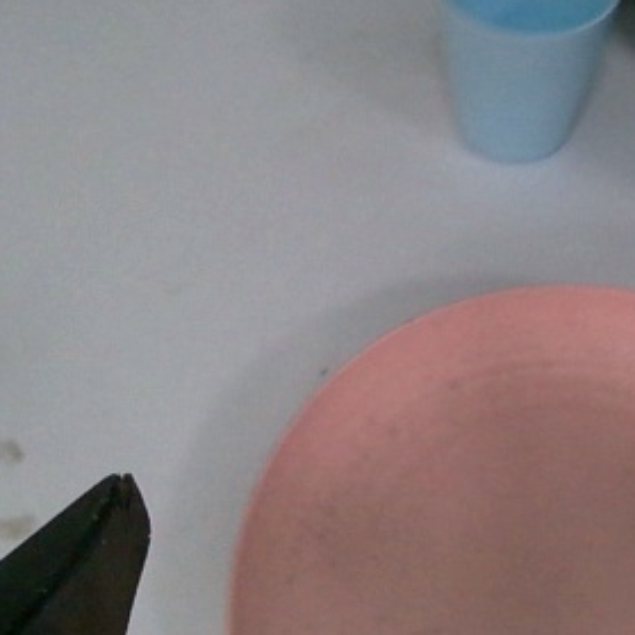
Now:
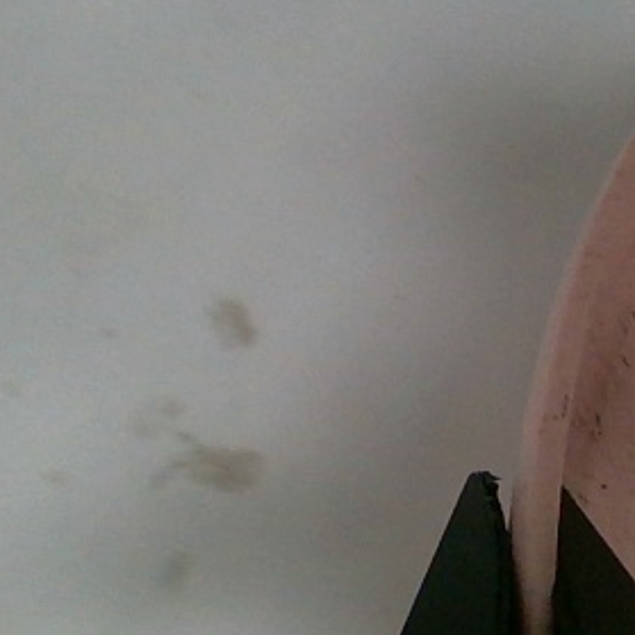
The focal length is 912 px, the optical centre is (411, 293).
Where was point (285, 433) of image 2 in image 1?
[46, 500]
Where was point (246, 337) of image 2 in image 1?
[19, 457]
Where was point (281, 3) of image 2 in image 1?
[17, 272]
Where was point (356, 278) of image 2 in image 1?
[78, 409]
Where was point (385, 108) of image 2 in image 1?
[85, 313]
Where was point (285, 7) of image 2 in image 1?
[20, 274]
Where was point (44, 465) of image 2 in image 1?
out of view
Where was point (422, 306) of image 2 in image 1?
[117, 413]
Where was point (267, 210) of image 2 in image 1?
[22, 386]
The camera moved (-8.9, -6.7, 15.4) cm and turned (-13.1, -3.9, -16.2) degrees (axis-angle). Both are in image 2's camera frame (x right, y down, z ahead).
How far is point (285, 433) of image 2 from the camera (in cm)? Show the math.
Match in image 1: (46, 500)
Lens distortion: small
With the camera's turn undone = (46, 500) rotated by (13.1, 3.9, 16.2) degrees = (107, 192)
Disparity in y = 192 - 433 = -241 px
Pixels from centre = 192 - 293 = -101 px
Depth = (focal length · move down - pixels from centre · move ahead) / disparity = (912 · (-6.7) - (-101) · 15.4) / (-241) = (-6110.4 - (-1555.4)) / (-241) = -4555 / (-241) = 18.9 cm
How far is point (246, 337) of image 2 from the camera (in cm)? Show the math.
Match in image 1: (19, 457)
Lens distortion: small
With the camera's turn undone = (19, 457) rotated by (13.1, 3.9, 16.2) degrees = (90, 144)
Disparity in y = 144 - 337 = -193 px
Pixels from centre = 144 - 293 = -149 px
Depth = (focal length · move down - pixels from centre · move ahead) / disparity = (912 · (-6.7) - (-149) · 15.4) / (-193) = (-6110.4 - (-2294.6)) / (-193) = -3815.8 / (-193) = 19.8 cm
